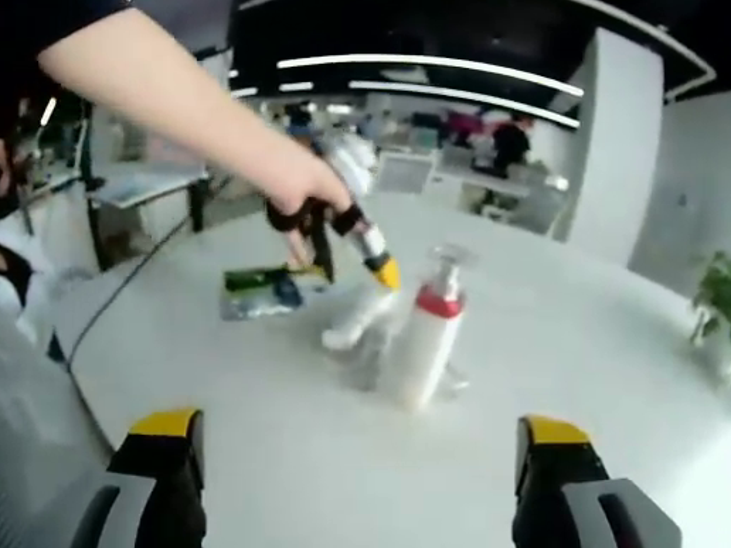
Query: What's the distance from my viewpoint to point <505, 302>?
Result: 20.1 inches
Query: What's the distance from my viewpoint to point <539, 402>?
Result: 11.7 inches
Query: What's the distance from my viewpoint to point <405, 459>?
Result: 9.1 inches
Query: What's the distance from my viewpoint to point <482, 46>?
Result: 125.0 inches
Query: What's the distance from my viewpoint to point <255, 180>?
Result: 9.5 inches
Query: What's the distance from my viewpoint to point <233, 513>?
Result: 6.3 inches
